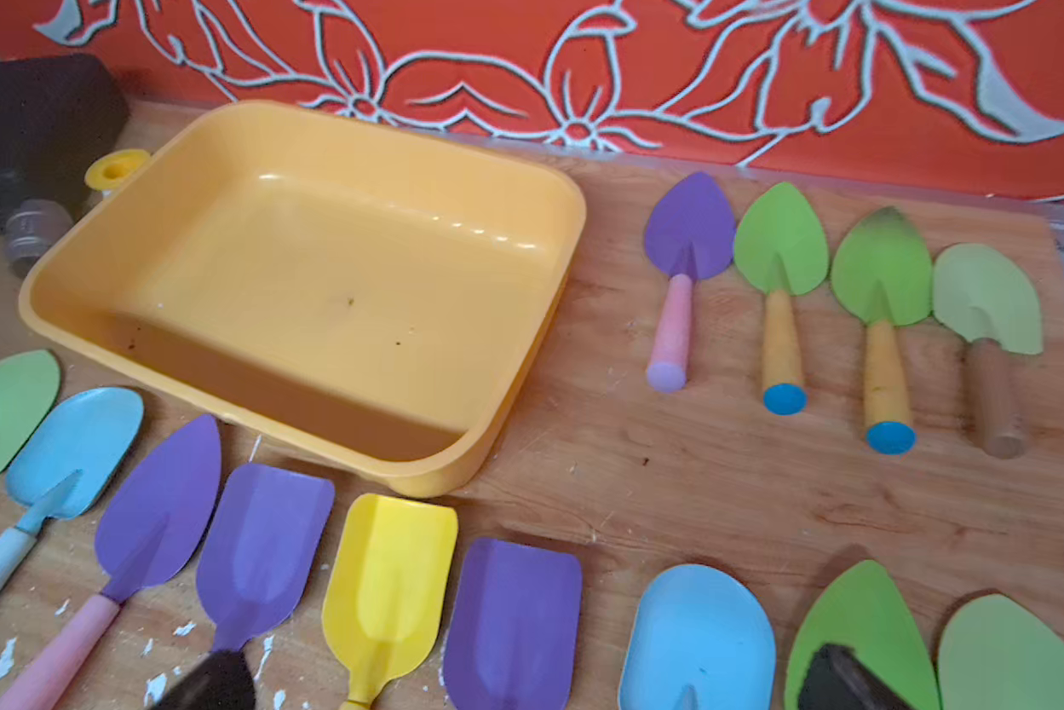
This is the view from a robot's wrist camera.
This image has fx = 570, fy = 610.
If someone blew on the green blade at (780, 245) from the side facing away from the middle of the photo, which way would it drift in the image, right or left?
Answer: Left.
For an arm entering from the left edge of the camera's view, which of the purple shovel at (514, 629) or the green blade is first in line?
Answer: The purple shovel.
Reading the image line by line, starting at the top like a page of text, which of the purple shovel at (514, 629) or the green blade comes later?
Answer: The purple shovel.
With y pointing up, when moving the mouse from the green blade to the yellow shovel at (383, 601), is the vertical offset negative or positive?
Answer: Negative.
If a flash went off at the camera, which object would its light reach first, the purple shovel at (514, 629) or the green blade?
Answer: The purple shovel.
